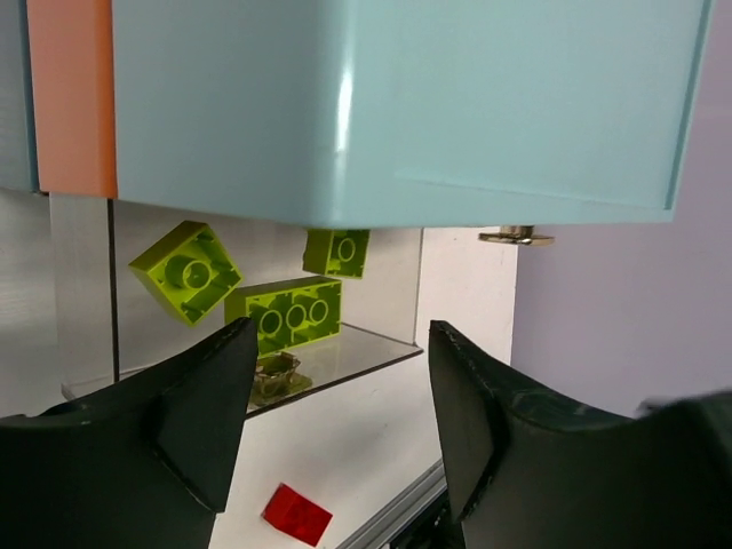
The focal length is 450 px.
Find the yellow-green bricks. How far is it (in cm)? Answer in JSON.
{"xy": [284, 315], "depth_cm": 23.3}
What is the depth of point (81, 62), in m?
0.115
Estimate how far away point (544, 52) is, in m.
0.120
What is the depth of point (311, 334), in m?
0.248
